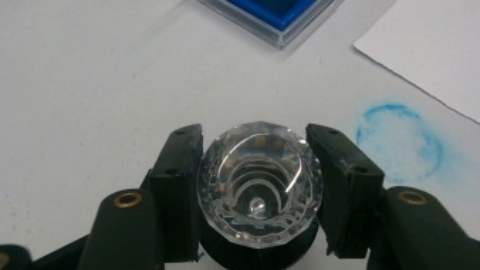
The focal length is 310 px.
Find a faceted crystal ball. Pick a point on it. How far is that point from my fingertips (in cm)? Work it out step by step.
Where the fingertips would meet: at (252, 157), depth ≈ 10.8 cm
Faceted crystal ball: at (260, 175), depth ≈ 9.9 cm
Ahead = object depth - fingertip depth = 9.9 - 10.8 = -0.9 cm
Right of the fingertips ≈ 0.2 cm
Down from the fingertips ≈ 0.6 cm
Total distance = √(ahead² + right² + down²) = √((-0.9)² + 0.2² + 0.6²) = 1.1 cm
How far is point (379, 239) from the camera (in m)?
0.080
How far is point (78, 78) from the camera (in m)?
0.208
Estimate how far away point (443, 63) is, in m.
0.188
